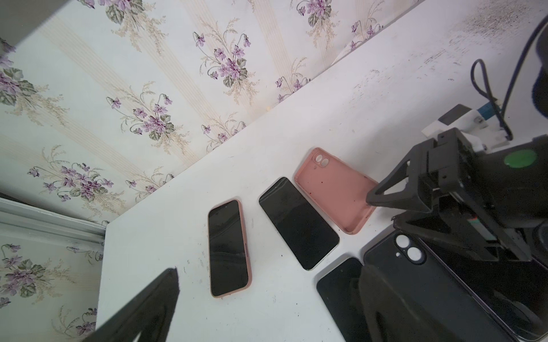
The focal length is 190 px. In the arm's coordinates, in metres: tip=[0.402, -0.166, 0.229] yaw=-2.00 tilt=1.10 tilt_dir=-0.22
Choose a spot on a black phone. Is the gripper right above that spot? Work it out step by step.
Black phone: pixel (297, 221)
Going straight down, the gripper lands at: (330, 295)
Offset right in the picture: about -0.037 m
Offset up in the picture: about 0.100 m
Picture right, in the arm's axes = (cos(yaw), sin(yaw)) = (cos(-2.00), sin(-2.00)) = (-0.416, -0.909)
Picture up, in the arm's axes = (-sin(yaw), cos(yaw)) = (0.909, -0.416)
Move = offset right * picture right + offset up * picture up = -0.037 * (-0.416, -0.909) + 0.100 * (0.909, -0.416) = (0.106, -0.008) m
Goal = tip + move = (0.402, -0.166) + (0.106, -0.008) = (0.508, -0.174) m
Length of the move = sqrt(0.106^2 + (-0.008)^2) = 0.106 m
Lined up (within 0.02 m)? 0.106 >= 0.02, so no
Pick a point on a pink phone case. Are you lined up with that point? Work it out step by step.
Pink phone case: pixel (334, 190)
Going straight down, the gripper lands at: (330, 295)
Offset right in the picture: about 0.030 m
Offset up in the picture: about 0.144 m
Picture right, in the arm's axes = (cos(yaw), sin(yaw)) = (cos(-2.00), sin(-2.00)) = (-0.416, -0.909)
Picture up, in the arm's axes = (-sin(yaw), cos(yaw)) = (0.909, -0.416)
Move = offset right * picture right + offset up * picture up = 0.030 * (-0.416, -0.909) + 0.144 * (0.909, -0.416) = (0.118, -0.087) m
Goal = tip + move = (0.402, -0.166) + (0.118, -0.087) = (0.520, -0.253) m
Length of the move = sqrt(0.118^2 + (-0.087)^2) = 0.147 m
Lined up (within 0.02 m)? 0.147 >= 0.02, so no
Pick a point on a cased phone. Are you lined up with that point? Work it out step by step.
Cased phone: pixel (229, 247)
Going straight down, the gripper lands at: (330, 295)
Offset right in the picture: about -0.166 m
Offset up in the picture: about 0.071 m
Picture right, in the arm's axes = (cos(yaw), sin(yaw)) = (cos(-2.00), sin(-2.00)) = (-0.416, -0.909)
Picture up, in the arm's axes = (-sin(yaw), cos(yaw)) = (0.909, -0.416)
Move = offset right * picture right + offset up * picture up = -0.166 * (-0.416, -0.909) + 0.071 * (0.909, -0.416) = (0.134, 0.121) m
Goal = tip + move = (0.402, -0.166) + (0.134, 0.121) = (0.536, -0.045) m
Length of the move = sqrt(0.134^2 + 0.121^2) = 0.181 m
Lined up (within 0.02 m)? 0.181 >= 0.02, so no
